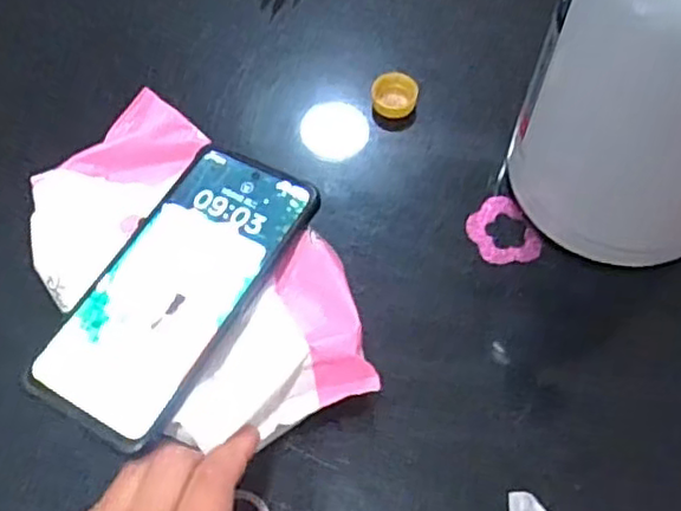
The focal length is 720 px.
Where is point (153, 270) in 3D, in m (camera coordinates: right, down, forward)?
(-0.097, 0.008, 0.374)

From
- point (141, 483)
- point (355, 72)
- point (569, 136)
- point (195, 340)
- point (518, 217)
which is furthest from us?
point (355, 72)

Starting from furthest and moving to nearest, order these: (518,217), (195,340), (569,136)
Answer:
1. (518,217)
2. (569,136)
3. (195,340)

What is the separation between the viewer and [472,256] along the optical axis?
444 millimetres

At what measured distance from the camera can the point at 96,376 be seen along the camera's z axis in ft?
1.129

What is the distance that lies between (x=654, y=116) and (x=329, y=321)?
186 millimetres

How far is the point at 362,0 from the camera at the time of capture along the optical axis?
21.49 inches

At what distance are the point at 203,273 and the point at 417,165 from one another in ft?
0.572

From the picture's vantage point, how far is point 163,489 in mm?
311

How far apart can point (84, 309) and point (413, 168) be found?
0.223 m

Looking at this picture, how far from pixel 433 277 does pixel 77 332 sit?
20.4 centimetres

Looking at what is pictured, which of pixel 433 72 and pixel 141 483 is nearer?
pixel 141 483

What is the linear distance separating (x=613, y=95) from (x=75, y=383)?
297 millimetres

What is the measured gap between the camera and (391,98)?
490 millimetres

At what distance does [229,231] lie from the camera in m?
0.381

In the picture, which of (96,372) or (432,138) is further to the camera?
(432,138)

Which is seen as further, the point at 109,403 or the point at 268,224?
the point at 268,224

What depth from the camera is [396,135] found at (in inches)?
19.24

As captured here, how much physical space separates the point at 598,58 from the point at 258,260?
7.67 inches

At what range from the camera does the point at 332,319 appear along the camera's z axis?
0.366 metres

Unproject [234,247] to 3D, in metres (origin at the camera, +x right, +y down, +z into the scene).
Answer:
(-0.055, -0.004, 0.374)

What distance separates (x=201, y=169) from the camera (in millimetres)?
406

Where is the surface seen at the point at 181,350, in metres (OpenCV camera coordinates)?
(-0.077, 0.046, 0.349)
